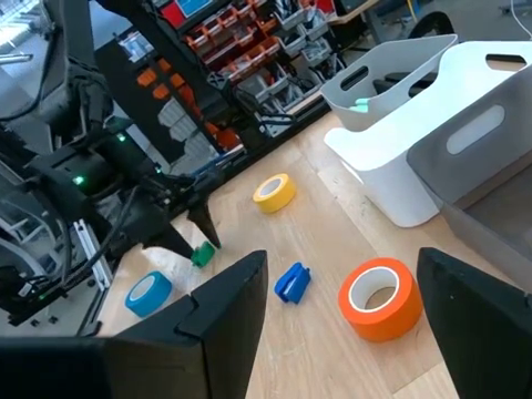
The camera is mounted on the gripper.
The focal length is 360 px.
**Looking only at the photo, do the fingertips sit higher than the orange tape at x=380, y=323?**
Yes.

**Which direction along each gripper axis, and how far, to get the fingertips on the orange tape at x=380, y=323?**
The TCP reaches the orange tape at x=380, y=323 after a tool-frame translation of 1.6 inches to the right, 4.5 inches down and 4.4 inches forward.

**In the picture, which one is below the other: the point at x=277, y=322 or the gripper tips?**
In the picture, the point at x=277, y=322 is below the gripper tips.

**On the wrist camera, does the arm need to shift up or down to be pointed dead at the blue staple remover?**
From the wrist cam's viewpoint, getting the tool on the blue staple remover means going down.

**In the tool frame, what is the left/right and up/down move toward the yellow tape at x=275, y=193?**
The in-plane displacement from the gripper axis to the yellow tape at x=275, y=193 amounts to 2.2 inches to the left and 4.4 inches down.

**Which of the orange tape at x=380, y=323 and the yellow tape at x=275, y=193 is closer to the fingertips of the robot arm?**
Of the two candidates, the orange tape at x=380, y=323 and the yellow tape at x=275, y=193, the one nearest the TCP is the orange tape.

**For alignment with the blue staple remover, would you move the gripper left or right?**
Aligning the TCP with the blue staple remover requires a shift to the left.

